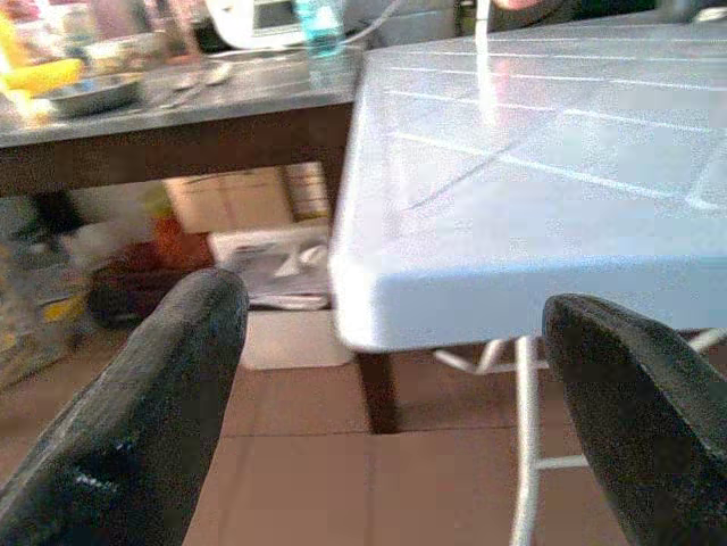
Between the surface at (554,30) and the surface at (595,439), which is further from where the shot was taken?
It's the surface at (554,30).
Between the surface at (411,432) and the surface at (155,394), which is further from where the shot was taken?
It's the surface at (411,432).
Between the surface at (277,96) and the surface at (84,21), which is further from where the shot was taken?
It's the surface at (84,21).
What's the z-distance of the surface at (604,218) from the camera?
219 mm or so.
